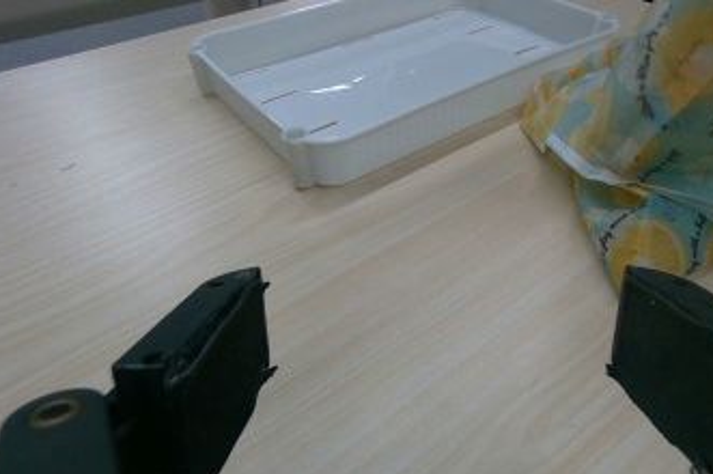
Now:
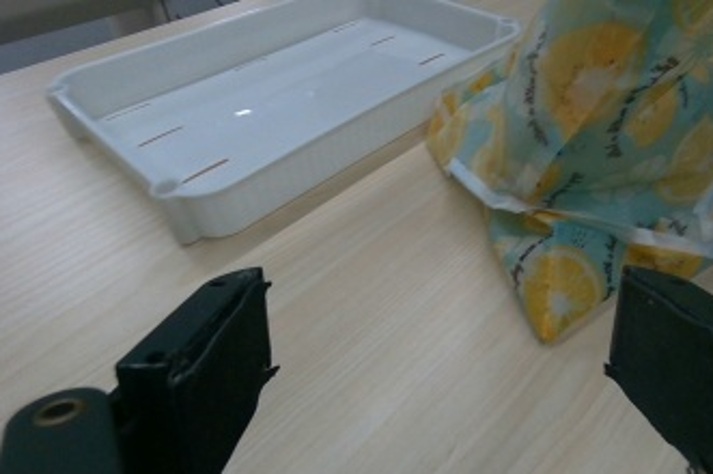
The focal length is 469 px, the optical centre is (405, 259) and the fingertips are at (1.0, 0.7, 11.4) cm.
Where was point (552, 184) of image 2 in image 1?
[649, 159]
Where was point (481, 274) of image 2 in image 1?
[567, 241]
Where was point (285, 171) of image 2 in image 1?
[395, 132]
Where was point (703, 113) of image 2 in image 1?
out of view
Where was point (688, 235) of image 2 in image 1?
out of view
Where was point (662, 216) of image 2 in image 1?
out of view
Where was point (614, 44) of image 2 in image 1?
out of view
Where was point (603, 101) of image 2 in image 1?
out of view
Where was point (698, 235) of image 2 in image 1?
out of view
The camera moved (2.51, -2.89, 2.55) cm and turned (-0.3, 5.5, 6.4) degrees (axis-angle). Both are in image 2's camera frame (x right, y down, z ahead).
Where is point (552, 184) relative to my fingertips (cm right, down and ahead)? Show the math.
In image 1: (649, 159)
Lens distortion: small
Without the rotation = (649, 159) rotated by (0.3, -5.5, -6.4) degrees = (583, 138)
Disparity in y = 138 − 184 = -46 px
Pixels from centre = 138 − 259 = -121 px
Depth = (focal length × move down − pixels from centre × move ahead) ÷ disparity = (469 × (-2.89) − (-121) × 2.55) ÷ (-46) = (-1355.41 − (-308.55)) ÷ (-46) = -1046.86 ÷ (-46) = 22.8 cm
Right of the camera = (x − centre x) × depth ÷ focal length = (552 − 405) × 22.8 ÷ 469 = 7.1 cm
Down from the camera = (y − centre y) × depth ÷ focal length = (184 − 259) × 22.8 ÷ 469 = -3.6 cm
Offset = (right, down, depth) − fingertips = (7.1, -3.6, 22.8) − (1.0, 0.7, 11.4) = (6.1, -4.3, 11.4) cm
Would the fingertips close on that exact spot? no
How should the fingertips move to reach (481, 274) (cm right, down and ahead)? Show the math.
In image 1: (567, 241)
Lens distortion: small
Without the rotation = (567, 241) rotated by (0.3, -5.5, -6.4) degrees = (515, 224)
Disparity in y = 224 − 274 = -50 px
Pixels from centre = 224 − 259 = -35 px
Depth = (focal length × move down − pixels from centre × move ahead) ÷ disparity = (469 × (-2.89) − (-35) × 2.55) ÷ (-50) = (-1355.41 − (-89.25)) ÷ (-50) = -1266.16 ÷ (-50) = 25.3 cm
Right of the camera = (x − centre x) × depth ÷ focal length = (481 − 405) × 25.3 ÷ 469 = 4.1 cm
Down from the camera = (y − centre y) × depth ÷ focal length = (274 − 259) × 25.3 ÷ 469 = 0.8 cm
Offset = (right, down, depth) − fingertips = (4.1, 0.8, 25.3) − (1.0, 0.7, 11.4) = (3.1, 0.1, 13.9) cm
Would the fingertips close on that exact spot? no
